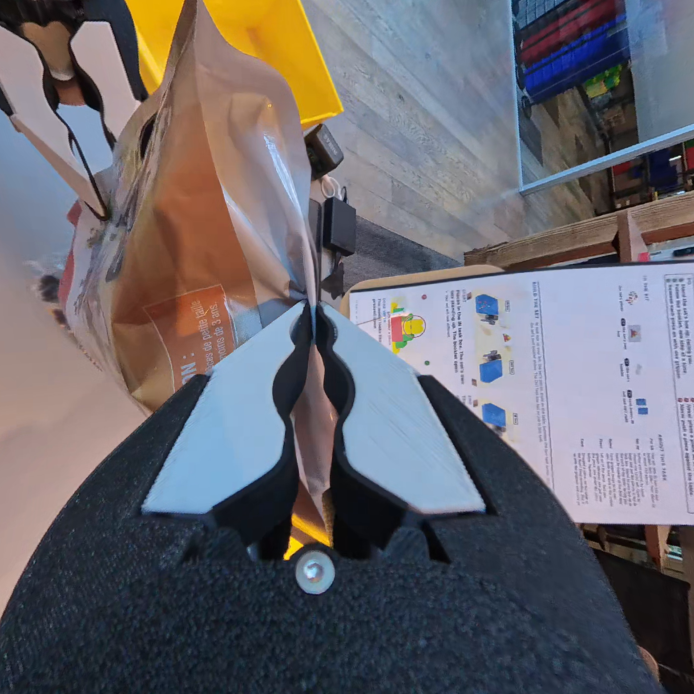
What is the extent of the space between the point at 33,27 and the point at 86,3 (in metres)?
0.036

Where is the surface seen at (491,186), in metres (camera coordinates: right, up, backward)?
(1.256, 1.425, -3.252)

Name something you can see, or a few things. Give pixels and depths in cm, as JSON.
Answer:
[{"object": "pouch", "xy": [206, 200], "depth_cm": 13.4}, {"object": "black charger", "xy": [338, 223], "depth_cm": 71.1}]

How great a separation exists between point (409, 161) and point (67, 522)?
256.1 centimetres

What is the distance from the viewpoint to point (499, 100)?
11.695ft

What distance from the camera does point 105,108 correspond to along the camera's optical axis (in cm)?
20.2

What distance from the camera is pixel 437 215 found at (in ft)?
8.150

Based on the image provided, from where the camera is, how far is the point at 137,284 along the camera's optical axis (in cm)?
15.5

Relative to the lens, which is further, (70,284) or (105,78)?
(70,284)

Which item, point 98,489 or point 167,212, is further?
point 167,212

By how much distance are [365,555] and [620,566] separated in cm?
267.7

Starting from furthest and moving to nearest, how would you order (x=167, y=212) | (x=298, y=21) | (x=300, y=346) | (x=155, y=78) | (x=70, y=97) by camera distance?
(x=298, y=21)
(x=155, y=78)
(x=70, y=97)
(x=167, y=212)
(x=300, y=346)

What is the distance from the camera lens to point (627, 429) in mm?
421

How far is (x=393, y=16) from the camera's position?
225.6 cm

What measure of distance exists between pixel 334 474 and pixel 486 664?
3.9 cm

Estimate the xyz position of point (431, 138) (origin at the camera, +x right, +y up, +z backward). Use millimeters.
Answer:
(570, 1449, -2501)

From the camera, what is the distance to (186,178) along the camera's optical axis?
0.431ft

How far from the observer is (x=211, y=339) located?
6.20 inches
